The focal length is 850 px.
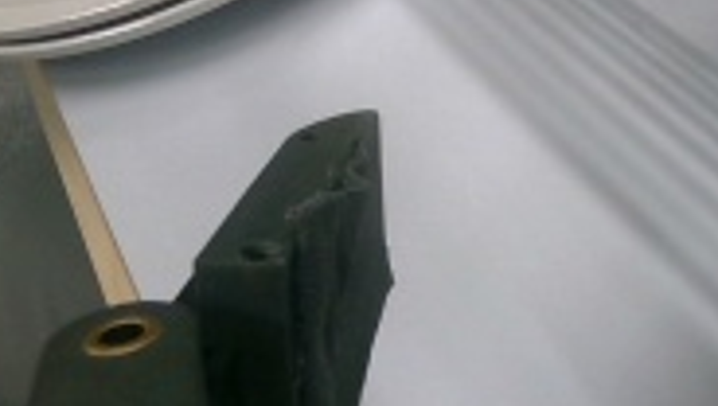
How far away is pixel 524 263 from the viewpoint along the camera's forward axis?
157mm

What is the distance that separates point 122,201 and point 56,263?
0.11 meters

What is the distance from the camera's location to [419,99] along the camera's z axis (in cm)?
19.3

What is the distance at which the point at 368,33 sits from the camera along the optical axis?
21.3 cm

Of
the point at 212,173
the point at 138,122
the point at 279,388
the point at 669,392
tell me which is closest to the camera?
the point at 279,388

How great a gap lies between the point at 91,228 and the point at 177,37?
0.198 feet

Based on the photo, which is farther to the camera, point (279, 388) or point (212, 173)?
point (212, 173)

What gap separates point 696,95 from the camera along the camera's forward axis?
16.2 cm

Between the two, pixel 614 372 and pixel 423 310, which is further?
pixel 423 310

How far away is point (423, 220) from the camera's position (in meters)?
0.17

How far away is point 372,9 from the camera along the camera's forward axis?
0.22 meters

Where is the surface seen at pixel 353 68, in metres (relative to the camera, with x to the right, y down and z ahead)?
(-0.001, -0.033, 0.208)

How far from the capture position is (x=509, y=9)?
0.20 meters

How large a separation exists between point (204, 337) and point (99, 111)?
0.574 feet

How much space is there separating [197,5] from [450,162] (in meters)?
0.08

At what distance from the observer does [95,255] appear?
207mm

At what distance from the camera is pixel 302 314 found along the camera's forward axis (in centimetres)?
7.6

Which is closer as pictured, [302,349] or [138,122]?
[302,349]

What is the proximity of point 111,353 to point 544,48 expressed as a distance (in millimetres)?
138

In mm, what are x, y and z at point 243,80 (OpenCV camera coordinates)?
(-28, -32, 222)

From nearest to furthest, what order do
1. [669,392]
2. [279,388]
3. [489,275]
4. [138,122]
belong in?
[279,388], [669,392], [489,275], [138,122]

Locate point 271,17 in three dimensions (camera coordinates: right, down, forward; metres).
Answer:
(-0.023, -0.050, 0.233)

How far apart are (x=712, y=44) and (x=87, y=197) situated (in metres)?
0.15
